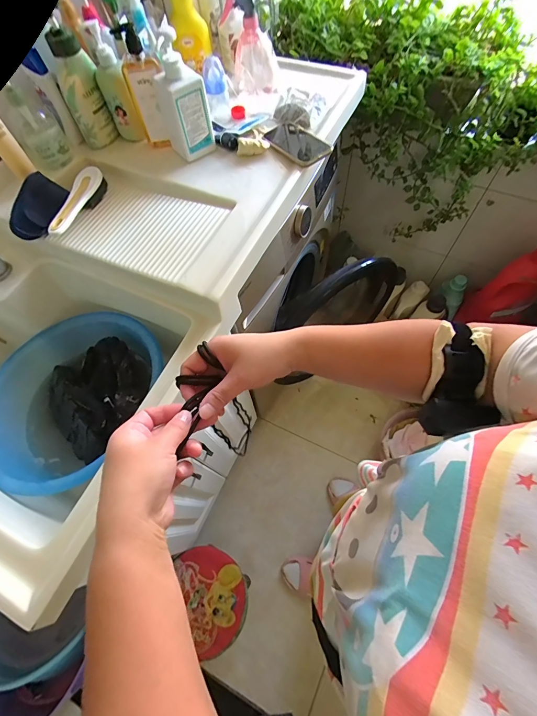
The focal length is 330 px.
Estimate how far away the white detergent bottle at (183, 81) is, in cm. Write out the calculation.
Edge pixels: (164, 18), (198, 158)
True size parallel to the image plane ≈ 27.2 cm
Size in the image = √((198 - 164)² + (158 - 18)²) = 144 px
Depth = focal length · true size / size in the image = 330 · 27.2 / 144 = 62.3 cm
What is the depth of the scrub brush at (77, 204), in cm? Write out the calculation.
Edge pixels: (97, 167), (59, 235)
True size parallel to the image plane ≈ 15.3 cm
Size in the image = √((97 - 59)² + (235 - 167)²) = 78 px
Depth = focal length · true size / size in the image = 330 · 15.3 / 78 = 64.7 cm
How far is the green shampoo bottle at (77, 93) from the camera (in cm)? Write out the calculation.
Edge pixels: (58, 23), (101, 149)
True size parallel to the image plane ≈ 26.4 cm
Size in the image = √((101 - 58)² + (149 - 23)²) = 133 px
Depth = focal length · true size / size in the image = 330 · 26.4 / 133 = 65.5 cm
